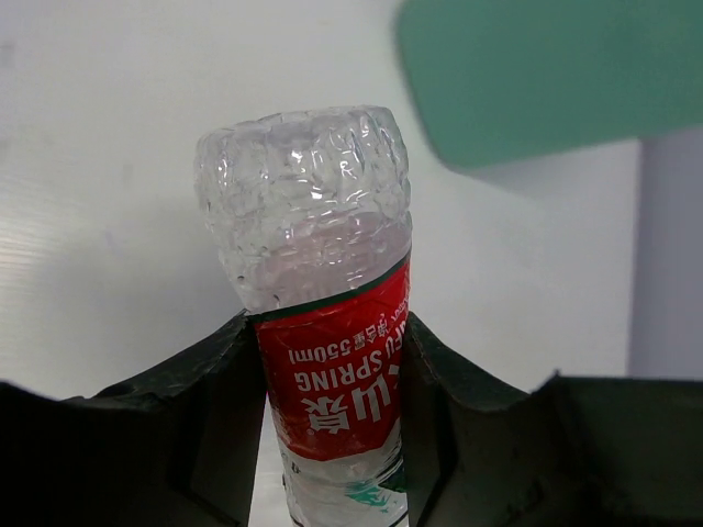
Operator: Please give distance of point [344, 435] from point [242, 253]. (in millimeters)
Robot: 59 millimeters
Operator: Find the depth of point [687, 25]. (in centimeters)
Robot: 23.4 centimeters
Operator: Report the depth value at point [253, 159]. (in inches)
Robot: 4.5 inches
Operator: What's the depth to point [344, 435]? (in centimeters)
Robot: 12.2 centimeters
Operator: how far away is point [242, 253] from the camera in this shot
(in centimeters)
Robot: 11.6 centimeters
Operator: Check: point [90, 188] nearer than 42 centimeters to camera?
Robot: Yes
